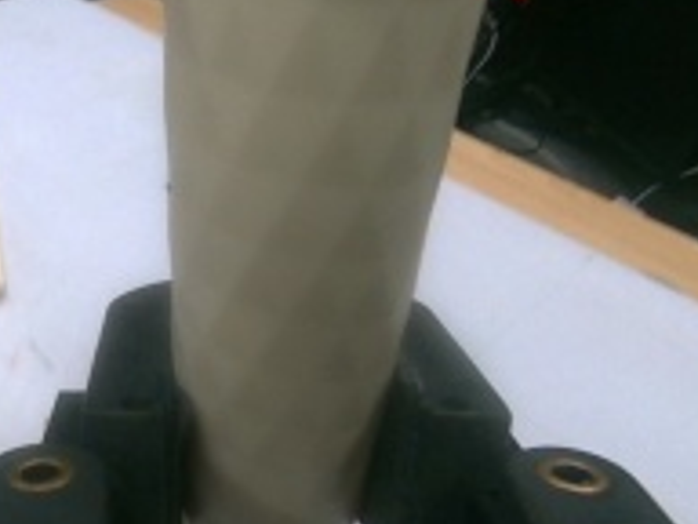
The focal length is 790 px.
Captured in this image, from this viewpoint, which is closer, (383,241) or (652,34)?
(383,241)

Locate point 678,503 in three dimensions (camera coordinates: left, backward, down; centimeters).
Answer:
(-13.0, -34.1, 9.8)

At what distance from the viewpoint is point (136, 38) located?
0.630 metres

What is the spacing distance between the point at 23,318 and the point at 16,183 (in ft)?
0.397

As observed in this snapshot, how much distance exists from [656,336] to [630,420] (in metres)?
0.070

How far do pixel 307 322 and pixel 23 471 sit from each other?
0.029 meters

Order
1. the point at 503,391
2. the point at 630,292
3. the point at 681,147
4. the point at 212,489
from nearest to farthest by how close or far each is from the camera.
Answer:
the point at 212,489 < the point at 503,391 < the point at 630,292 < the point at 681,147

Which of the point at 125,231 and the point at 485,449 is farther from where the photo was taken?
the point at 125,231

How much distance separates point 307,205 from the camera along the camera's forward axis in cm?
6.6

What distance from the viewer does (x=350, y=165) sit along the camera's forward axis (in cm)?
6.5

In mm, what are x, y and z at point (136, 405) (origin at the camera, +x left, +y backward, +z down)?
(21, -75, 14)

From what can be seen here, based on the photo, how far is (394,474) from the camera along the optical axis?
0.275 feet

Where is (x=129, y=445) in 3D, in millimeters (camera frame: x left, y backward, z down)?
(21, -74, 18)

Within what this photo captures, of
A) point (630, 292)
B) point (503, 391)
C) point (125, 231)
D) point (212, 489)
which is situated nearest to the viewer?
point (212, 489)

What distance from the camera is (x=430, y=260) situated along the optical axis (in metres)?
0.448

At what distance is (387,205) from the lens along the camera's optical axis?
6.9 cm

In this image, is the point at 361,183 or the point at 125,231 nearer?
the point at 361,183

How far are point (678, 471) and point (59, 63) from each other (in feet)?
1.565

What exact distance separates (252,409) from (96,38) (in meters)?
0.605

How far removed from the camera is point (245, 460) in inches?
3.24

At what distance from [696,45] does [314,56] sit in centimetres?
182.0

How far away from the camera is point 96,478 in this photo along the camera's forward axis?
2.63 inches

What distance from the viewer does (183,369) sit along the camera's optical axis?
0.081 meters
